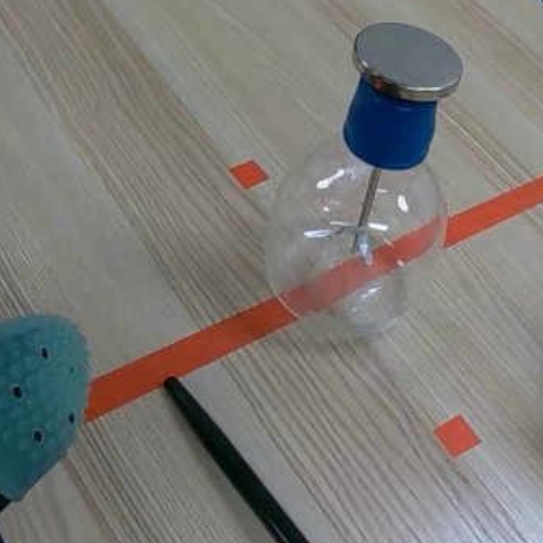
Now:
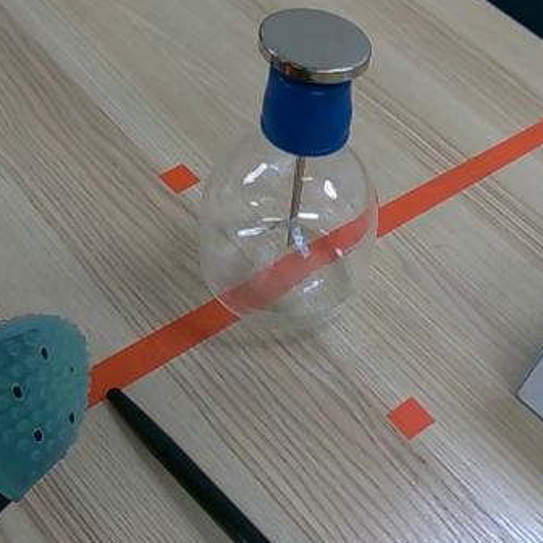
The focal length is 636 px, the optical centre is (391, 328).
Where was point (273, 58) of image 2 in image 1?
[365, 70]
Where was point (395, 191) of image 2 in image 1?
[459, 205]
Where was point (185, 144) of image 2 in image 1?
[257, 140]
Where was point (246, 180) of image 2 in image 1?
[319, 184]
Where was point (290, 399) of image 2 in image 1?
[340, 405]
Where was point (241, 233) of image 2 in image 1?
[306, 234]
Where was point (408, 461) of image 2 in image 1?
[451, 479]
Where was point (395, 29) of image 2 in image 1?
[471, 42]
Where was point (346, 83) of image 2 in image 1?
[434, 102]
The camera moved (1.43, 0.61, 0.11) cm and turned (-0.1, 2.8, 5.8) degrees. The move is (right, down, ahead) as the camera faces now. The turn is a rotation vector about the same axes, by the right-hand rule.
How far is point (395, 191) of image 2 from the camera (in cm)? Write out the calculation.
Match in image 1: (459, 205)
Lens distortion: small
Without the rotation = (459, 205) rotated by (0.1, -2.8, -5.8) degrees = (415, 200)
Disparity in x = 415 - 395 = 20 px
Pixels from centre = 415 - 391 = 24 px
Depth = (focal length * move right - pixels from centre * move ahead) / disparity = (636 * 1.43 - 24 * 0.11) / 20 = (909.48 - 2.64) / 20 = 906.84 / 20 = 45.3 cm
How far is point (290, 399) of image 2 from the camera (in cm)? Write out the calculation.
Match in image 1: (340, 405)
Lens distortion: small
Without the rotation = (340, 405) rotated by (0.1, -2.8, -5.8) degrees = (317, 411)
Disparity in x = 317 - 290 = 27 px
Pixels from centre = 317 - 391 = -74 px
Depth = (focal length * move right - pixels from centre * move ahead) / disparity = (636 * 1.43 - (-74) * 0.11) / 27 = (909.48 - (-8.14)) / 27 = 917.62 / 27 = 34.0 cm
